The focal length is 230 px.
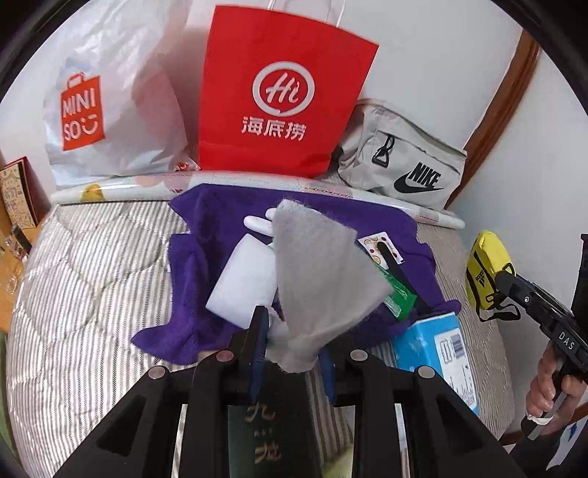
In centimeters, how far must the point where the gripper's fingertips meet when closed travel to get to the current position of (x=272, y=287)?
8.1

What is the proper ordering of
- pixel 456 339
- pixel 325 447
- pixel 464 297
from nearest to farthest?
1. pixel 325 447
2. pixel 456 339
3. pixel 464 297

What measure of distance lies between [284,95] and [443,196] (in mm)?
407

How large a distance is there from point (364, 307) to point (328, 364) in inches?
1.00

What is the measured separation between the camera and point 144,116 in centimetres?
19.8

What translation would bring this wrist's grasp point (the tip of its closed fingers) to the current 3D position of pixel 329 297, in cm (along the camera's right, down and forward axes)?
(1.4, -2.0, -5.4)

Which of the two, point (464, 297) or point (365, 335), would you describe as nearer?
point (365, 335)

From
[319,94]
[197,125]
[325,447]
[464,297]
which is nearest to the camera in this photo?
[325,447]

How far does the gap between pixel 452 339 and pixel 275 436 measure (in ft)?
0.75

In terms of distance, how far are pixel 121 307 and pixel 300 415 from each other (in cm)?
20.7

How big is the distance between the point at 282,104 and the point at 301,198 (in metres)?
0.14

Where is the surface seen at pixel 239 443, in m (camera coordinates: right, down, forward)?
(-0.034, 0.127, 0.110)

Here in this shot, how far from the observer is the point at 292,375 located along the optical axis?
15.0 centimetres

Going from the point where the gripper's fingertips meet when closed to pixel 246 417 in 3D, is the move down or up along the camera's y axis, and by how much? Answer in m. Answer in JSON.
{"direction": "down", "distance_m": 0.075}

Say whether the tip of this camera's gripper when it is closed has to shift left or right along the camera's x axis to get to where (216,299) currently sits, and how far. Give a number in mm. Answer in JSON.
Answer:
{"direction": "left", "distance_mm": 62}

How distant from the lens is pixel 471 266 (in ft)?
0.67

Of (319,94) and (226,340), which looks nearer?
(226,340)

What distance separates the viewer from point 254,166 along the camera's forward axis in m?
0.35

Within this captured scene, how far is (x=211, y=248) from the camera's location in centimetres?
24.4

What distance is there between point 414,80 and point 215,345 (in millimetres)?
604

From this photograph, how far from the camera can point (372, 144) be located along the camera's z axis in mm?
355

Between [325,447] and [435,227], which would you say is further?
[435,227]

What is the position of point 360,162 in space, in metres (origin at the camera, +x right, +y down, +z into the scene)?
(0.129, -0.170, 0.374)

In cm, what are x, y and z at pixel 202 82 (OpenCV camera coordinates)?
(-11.8, -23.3, 22.0)

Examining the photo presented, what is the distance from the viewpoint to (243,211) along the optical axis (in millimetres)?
291

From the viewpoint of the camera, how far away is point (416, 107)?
39.5 cm

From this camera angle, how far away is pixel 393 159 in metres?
0.36
